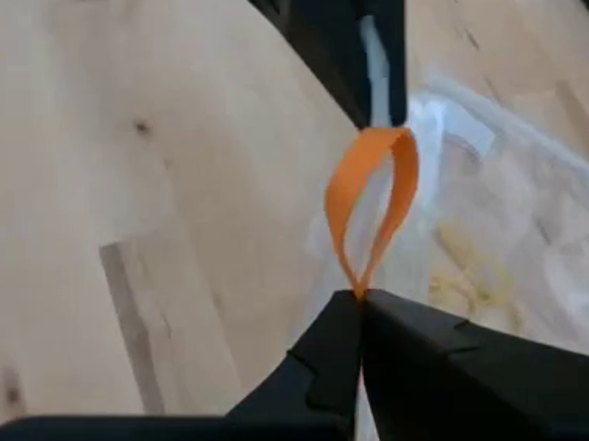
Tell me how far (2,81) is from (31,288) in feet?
0.384

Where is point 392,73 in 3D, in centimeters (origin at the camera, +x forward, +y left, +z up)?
(11.6, -2.3, 3.4)

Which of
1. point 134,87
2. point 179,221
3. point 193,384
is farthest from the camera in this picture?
point 134,87

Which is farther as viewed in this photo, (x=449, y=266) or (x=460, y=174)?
(x=460, y=174)

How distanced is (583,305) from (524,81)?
0.478ft

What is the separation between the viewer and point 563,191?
294mm

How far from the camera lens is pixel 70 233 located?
0.815 feet

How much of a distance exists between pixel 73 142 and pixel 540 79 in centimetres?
28.6

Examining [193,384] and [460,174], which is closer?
[193,384]

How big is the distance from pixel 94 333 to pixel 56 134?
0.107 m

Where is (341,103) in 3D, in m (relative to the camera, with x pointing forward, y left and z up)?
(0.122, -0.011, 0.028)

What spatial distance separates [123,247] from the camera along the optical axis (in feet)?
0.818

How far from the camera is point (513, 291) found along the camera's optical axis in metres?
0.267

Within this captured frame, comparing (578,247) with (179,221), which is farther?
(578,247)

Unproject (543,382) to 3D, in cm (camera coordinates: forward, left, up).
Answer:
(5.1, -2.6, -1.7)

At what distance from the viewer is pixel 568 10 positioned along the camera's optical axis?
350 mm

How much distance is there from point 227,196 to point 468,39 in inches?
7.61

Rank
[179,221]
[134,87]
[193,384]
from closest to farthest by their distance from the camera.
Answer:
[193,384] → [179,221] → [134,87]

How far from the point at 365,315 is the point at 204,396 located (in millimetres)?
160

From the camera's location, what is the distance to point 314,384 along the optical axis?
0.066 m

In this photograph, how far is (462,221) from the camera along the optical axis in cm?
27.8

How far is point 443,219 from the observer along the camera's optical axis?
27.7cm

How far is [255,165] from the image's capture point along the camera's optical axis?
274 mm
